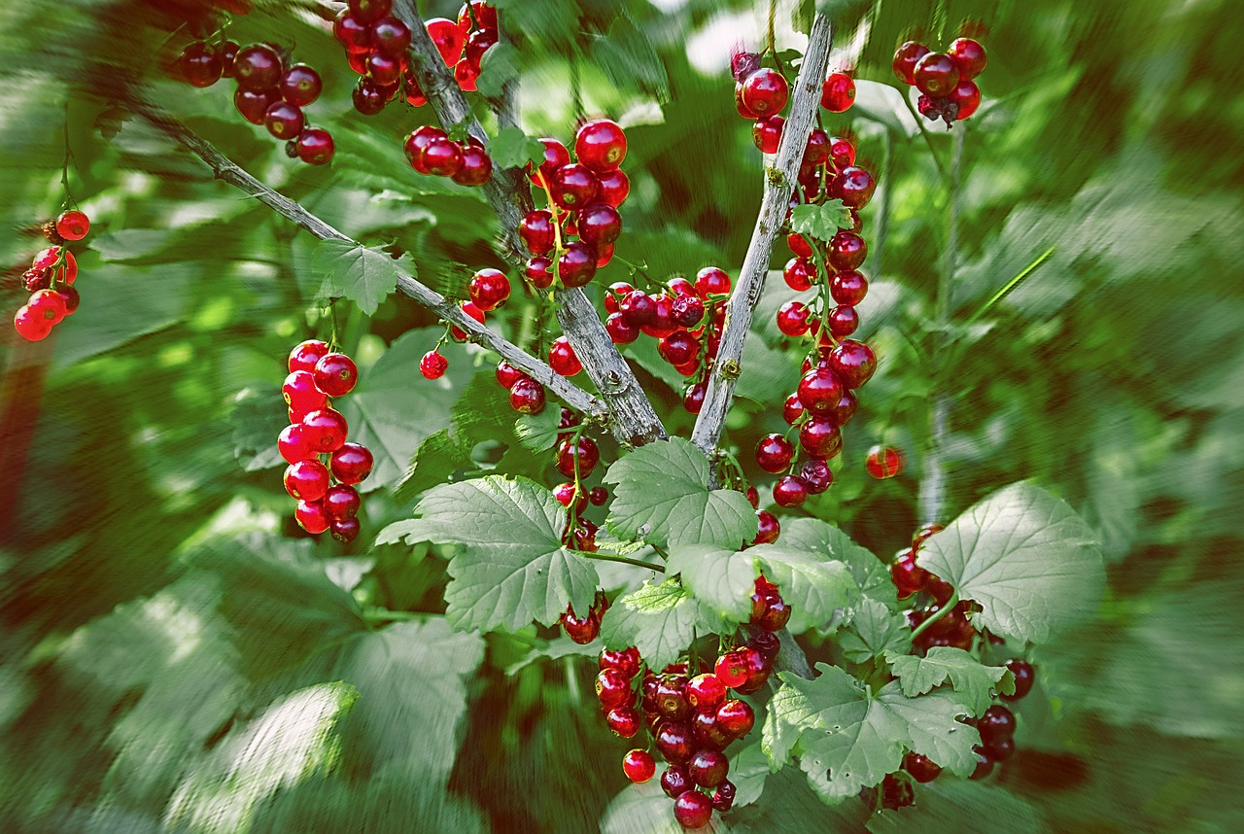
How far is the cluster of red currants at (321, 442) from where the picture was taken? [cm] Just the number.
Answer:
24.1
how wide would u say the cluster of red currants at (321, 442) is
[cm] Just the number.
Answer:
2.0
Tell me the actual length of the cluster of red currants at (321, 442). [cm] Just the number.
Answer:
4.5
